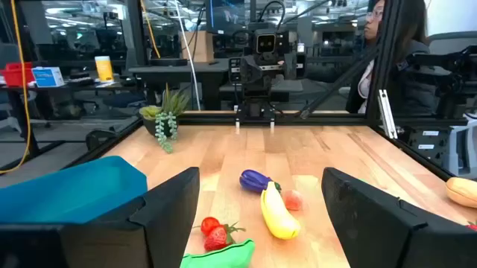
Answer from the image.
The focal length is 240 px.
gripper lateral delta to the green pea pod = left 1.9 cm
TCP aim correction toward the blue tupperware = left 27.1 cm; down 15.8 cm
the small strawberry at (219,239) left/right of gripper = left
fingertip-to-banana lateral offset = right 4.0 cm
